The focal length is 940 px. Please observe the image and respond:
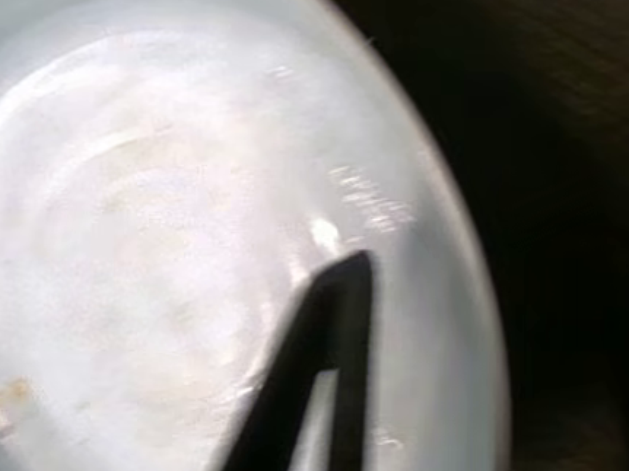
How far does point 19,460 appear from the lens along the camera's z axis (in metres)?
0.169

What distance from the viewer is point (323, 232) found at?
0.147 meters

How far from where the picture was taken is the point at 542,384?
0.144m

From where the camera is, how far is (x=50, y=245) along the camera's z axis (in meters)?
0.164

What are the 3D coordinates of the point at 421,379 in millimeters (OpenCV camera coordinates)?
(16, 22, 141)

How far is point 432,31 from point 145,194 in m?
0.053

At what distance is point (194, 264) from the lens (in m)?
0.156

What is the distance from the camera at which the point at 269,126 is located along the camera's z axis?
14.8 centimetres

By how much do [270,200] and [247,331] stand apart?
2.2 centimetres

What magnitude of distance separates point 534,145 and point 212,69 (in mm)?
50

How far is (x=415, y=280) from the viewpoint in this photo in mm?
142

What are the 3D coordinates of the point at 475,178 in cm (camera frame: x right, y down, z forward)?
(2.5, -0.9, 14.4)

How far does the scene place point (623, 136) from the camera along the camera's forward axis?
0.446ft

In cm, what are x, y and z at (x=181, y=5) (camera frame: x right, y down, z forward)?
(-1.9, -3.4, 14.6)

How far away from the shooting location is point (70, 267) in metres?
0.163

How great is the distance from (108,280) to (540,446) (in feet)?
0.250

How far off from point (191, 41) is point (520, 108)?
0.166 ft
